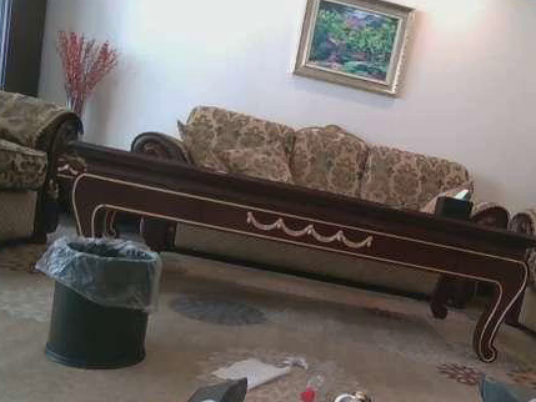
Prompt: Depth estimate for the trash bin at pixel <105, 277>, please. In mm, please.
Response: 1079

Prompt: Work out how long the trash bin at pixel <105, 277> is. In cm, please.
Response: 31.3

